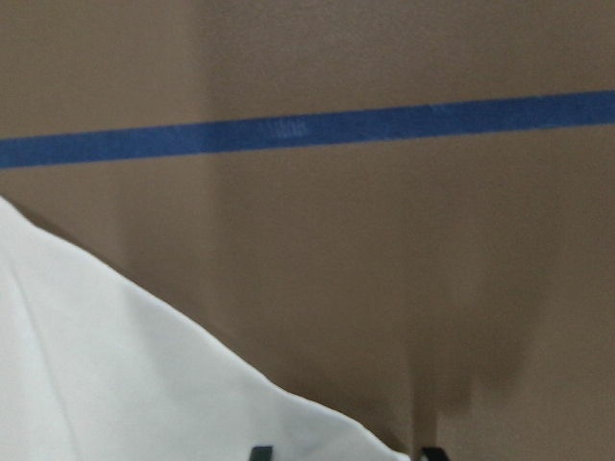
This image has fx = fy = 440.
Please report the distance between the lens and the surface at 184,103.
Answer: 14.5 cm
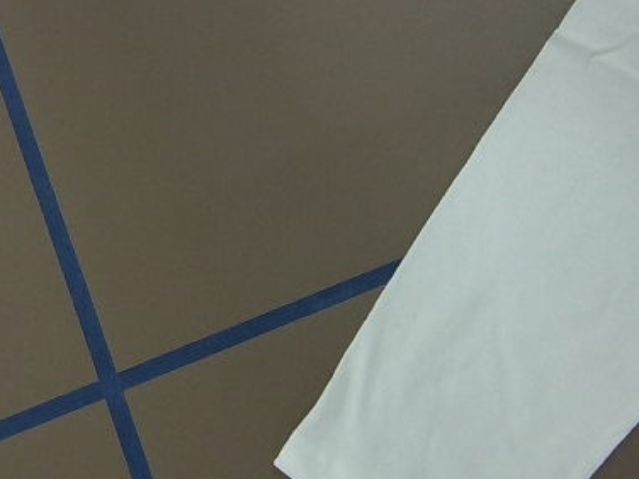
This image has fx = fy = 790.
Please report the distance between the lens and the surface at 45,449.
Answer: 40.1 cm
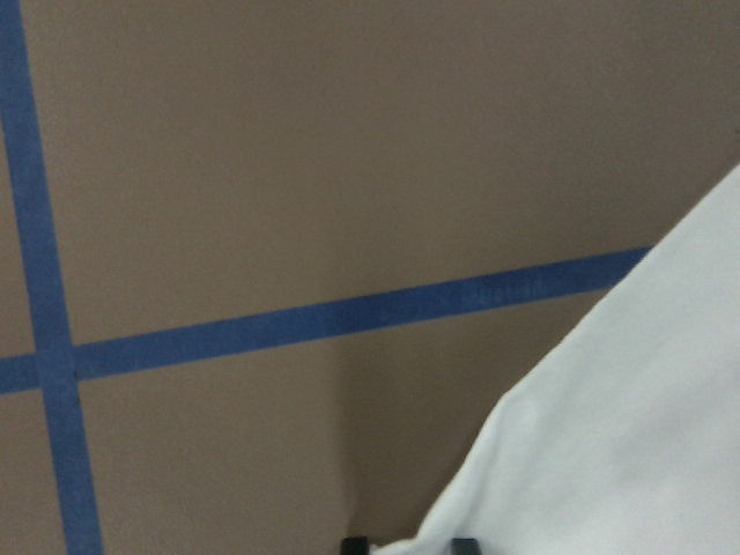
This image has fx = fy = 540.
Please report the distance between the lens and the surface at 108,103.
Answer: 15.2 cm
